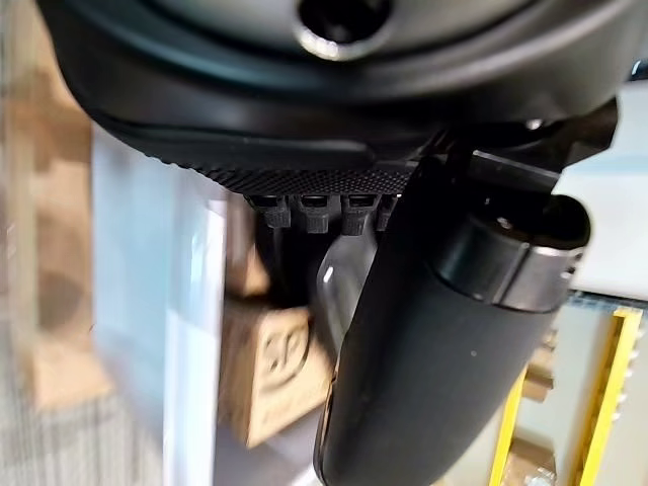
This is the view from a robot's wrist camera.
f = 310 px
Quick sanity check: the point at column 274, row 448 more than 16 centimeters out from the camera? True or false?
True.
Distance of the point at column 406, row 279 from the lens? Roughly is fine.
Approximately 6 centimeters.
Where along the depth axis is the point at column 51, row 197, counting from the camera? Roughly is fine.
Approximately 38 centimeters.
